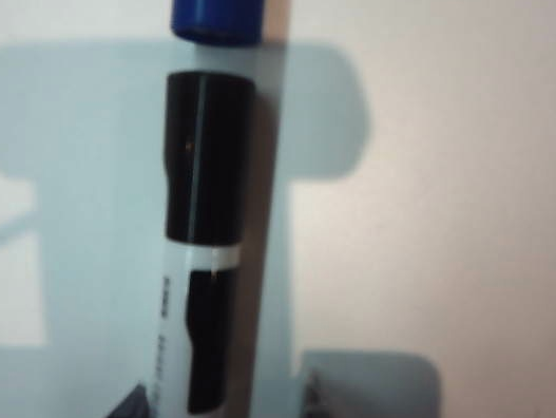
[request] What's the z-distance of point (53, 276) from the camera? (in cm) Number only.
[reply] 10.3
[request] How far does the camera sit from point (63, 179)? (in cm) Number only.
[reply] 10.0
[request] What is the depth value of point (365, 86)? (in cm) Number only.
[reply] 9.5
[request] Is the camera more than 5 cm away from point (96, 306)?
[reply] Yes
